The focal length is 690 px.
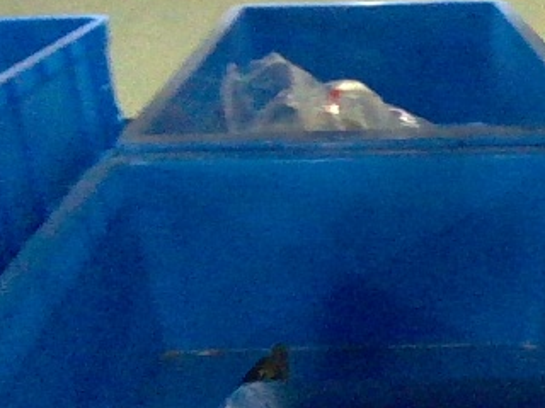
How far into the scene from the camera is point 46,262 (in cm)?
36.3

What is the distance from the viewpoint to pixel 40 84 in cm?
75.5

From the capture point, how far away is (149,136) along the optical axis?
1.635 ft

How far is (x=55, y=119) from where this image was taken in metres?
0.789

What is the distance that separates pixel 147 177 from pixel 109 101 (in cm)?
49.7

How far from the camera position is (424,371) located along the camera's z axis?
18.80 inches

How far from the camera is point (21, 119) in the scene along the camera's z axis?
0.710 meters

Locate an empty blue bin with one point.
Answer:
(368,254)

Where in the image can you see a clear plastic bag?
(309, 96)

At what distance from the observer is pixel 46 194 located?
756 mm

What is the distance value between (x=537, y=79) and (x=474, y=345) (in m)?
0.288

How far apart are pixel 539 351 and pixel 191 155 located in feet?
0.925

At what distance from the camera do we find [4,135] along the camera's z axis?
0.679 metres

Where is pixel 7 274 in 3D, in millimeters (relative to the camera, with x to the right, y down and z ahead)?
(-125, 34, 350)

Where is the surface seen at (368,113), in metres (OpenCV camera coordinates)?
(0.109, -0.103, 0.768)

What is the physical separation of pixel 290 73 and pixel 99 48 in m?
0.318
